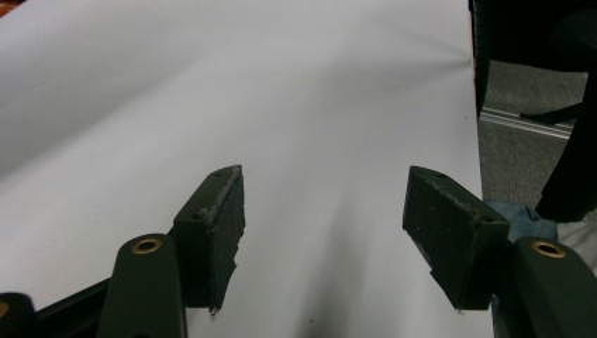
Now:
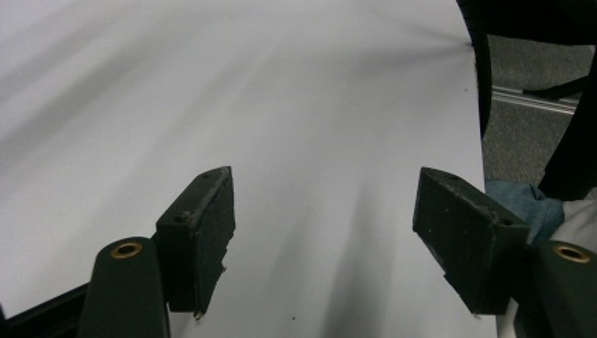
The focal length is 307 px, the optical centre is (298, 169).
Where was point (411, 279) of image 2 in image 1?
[417, 288]
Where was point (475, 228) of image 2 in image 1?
on the gripper
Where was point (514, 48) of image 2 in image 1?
[511, 73]
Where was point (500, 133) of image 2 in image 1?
[498, 154]
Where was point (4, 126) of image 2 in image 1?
[41, 136]
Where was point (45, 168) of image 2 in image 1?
[79, 176]
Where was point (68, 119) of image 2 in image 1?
[99, 131]
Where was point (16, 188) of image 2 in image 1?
[53, 194]
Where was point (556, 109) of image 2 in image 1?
[552, 133]
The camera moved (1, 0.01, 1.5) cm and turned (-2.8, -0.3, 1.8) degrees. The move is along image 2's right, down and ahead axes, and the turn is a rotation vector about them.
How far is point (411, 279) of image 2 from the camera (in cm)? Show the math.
In image 1: (417, 288)
Lens distortion: small
With the camera's turn undone = (417, 288) rotated by (2.8, 0.3, -1.8) degrees = (420, 268)
Shift in y = 268 − 279 = -11 px
Pixels from centre = 268 − 169 = 99 px
Depth = (focal length × move down − pixels from centre × move ahead) / shift = (307 × 0.01 − 99 × 1.5) / (-11) = (3.07 − 148.5) / (-11) = -145.43 / (-11) = 13.2 cm
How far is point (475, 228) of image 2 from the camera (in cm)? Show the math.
In image 1: it moves with the camera, so can't triangulate
Depth ≈ 7.3 cm
